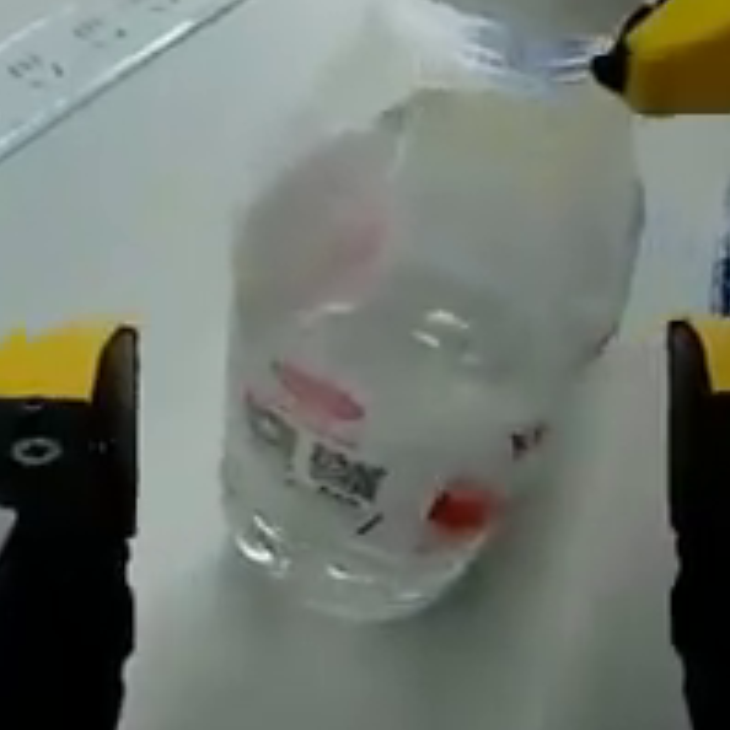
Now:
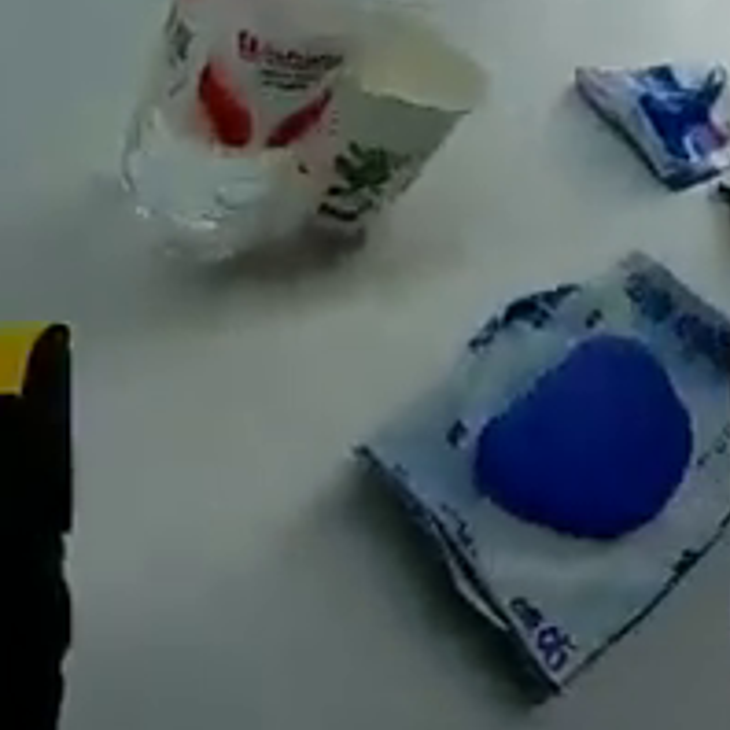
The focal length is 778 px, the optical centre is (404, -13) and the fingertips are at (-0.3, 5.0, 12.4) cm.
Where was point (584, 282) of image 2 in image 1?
[711, 234]
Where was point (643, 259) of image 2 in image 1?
out of view
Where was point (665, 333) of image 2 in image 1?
out of view
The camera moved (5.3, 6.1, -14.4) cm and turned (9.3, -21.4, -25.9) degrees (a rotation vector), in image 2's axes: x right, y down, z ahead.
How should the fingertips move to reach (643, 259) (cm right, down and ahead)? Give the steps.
In image 1: out of view, so can't triangulate
Depth ≈ 34.9 cm
Right of the camera ≈ 11.6 cm
Down from the camera ≈ 13.2 cm
Offset = (right, down, depth) - fingertips = (11.6, 13.2, 34.9) - (-0.3, 5.0, 12.4) = (11.9, 8.2, 22.5) cm
Between the fingers? no
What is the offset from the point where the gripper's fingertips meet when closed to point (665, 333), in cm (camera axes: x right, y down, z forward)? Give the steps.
In image 1: out of view, so can't triangulate
Depth ≈ 31.9 cm
Right of the camera ≈ 12.1 cm
Down from the camera ≈ 16.0 cm
Offset = (right, down, depth) - fingertips = (12.1, 16.0, 31.9) - (-0.3, 5.0, 12.4) = (12.4, 11.0, 19.5) cm
Between the fingers? no
